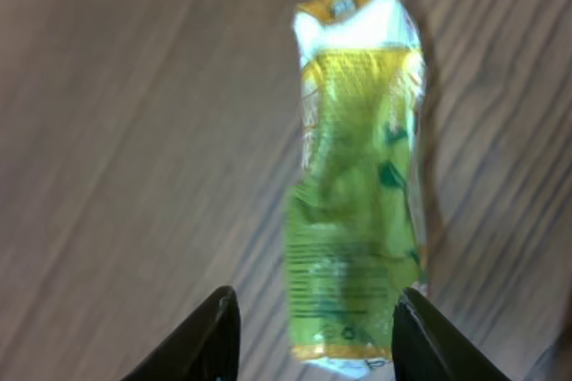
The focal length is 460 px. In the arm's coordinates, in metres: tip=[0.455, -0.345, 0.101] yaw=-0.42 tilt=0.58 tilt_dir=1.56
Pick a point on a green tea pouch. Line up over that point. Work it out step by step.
Green tea pouch: pixel (354, 204)
Going straight down, the gripper lands at: (360, 266)
Error right in the image: about -0.003 m
Error up in the image: about 0.021 m
Image right, in the arm's axes = (cos(yaw), sin(yaw)) = (cos(-0.42), sin(-0.42)) = (0.913, -0.408)
Image up, in the arm's axes = (-sin(yaw), cos(yaw)) = (0.408, 0.913)
Move = error right * image right + error up * image up = -0.003 * (0.913, -0.408) + 0.021 * (0.408, 0.913) = (0.006, 0.020) m
Goal = tip + move = (0.455, -0.345) + (0.006, 0.020) = (0.461, -0.325) m
Length of the move = sqrt(0.006^2 + 0.020^2) = 0.021 m
Already lined up (within 0.02 m)? 0.021 >= 0.02, so no
